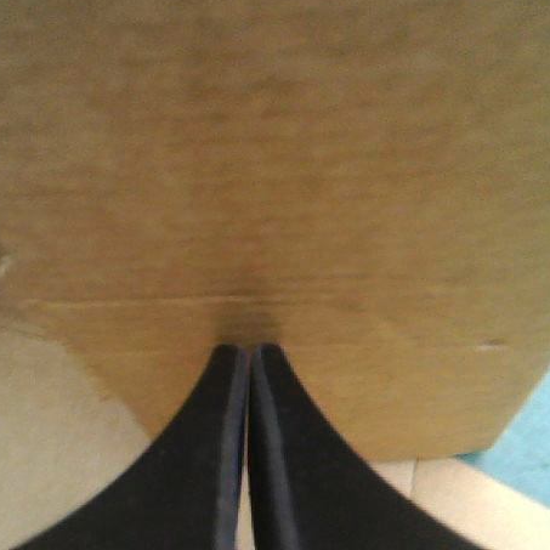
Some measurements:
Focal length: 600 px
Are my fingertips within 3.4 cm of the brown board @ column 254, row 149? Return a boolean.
false

